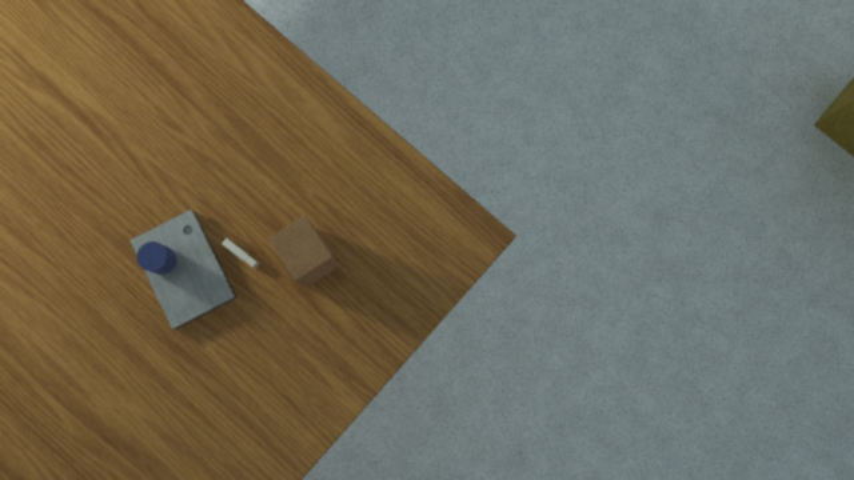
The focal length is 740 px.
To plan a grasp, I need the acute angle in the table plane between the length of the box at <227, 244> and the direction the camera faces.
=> 54°
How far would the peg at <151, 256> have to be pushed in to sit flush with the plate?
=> 0.04 meters
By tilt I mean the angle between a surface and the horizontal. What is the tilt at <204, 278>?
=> 0°
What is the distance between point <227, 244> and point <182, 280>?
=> 0.08 meters
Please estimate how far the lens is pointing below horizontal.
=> 80°
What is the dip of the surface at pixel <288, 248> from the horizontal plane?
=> 0°
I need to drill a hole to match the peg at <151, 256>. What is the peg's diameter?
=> 0.04 meters
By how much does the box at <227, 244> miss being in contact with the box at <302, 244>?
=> 0.04 meters
